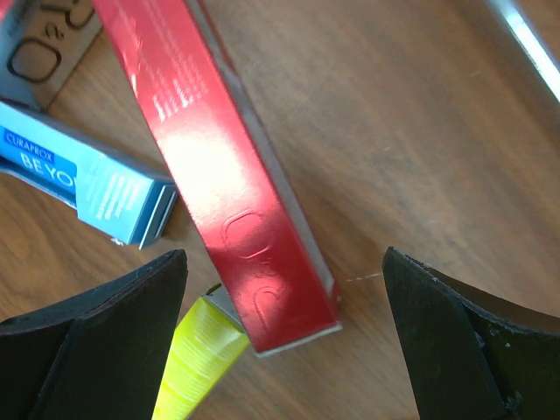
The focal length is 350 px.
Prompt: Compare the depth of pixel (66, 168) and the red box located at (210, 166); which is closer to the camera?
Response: The red box located at (210, 166) is the nearer one.

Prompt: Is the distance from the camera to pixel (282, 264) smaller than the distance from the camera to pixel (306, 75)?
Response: Yes

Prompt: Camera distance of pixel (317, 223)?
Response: I'd estimate 193 mm.

